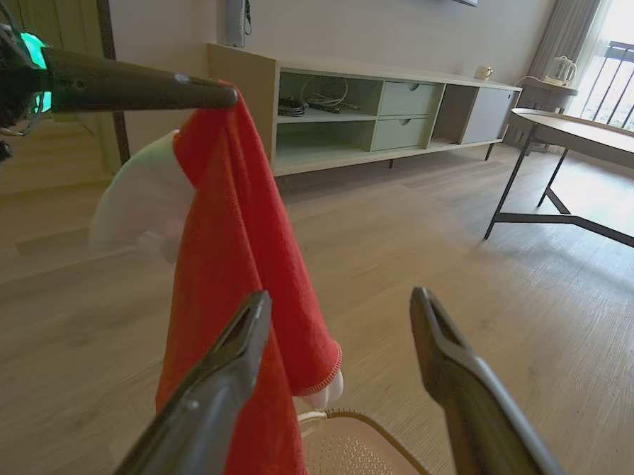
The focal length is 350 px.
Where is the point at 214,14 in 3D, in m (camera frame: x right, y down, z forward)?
(-0.357, -0.776, 1.244)

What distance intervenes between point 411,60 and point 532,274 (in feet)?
4.61

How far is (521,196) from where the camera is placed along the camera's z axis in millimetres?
1897

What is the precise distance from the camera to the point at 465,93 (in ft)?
6.18

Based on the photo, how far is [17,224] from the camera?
1117mm

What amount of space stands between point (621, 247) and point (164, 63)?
6.592 feet

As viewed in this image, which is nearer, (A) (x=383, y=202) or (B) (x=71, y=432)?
(B) (x=71, y=432)

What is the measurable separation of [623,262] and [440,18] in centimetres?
159.1

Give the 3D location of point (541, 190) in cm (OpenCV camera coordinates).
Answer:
(133.9, -27.8, 203.3)

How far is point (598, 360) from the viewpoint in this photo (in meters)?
0.85

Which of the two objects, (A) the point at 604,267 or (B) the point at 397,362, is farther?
(A) the point at 604,267

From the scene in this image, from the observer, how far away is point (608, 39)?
9.017ft

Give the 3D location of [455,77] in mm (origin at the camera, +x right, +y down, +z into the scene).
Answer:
(754, -870, 1886)

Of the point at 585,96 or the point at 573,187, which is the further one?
the point at 585,96

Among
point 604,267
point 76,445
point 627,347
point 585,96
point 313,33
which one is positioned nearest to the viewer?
point 76,445

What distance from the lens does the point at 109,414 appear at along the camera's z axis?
1.990 feet

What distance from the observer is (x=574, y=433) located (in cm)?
66.5

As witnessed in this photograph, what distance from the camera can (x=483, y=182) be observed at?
6.676 feet

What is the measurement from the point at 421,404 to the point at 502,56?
282.8 centimetres

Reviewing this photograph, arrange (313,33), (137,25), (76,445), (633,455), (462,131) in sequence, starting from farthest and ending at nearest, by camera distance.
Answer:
(462,131) > (313,33) > (137,25) > (633,455) > (76,445)

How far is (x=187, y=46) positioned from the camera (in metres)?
1.24

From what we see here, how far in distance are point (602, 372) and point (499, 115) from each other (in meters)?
1.79

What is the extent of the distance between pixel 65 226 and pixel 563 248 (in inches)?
72.06
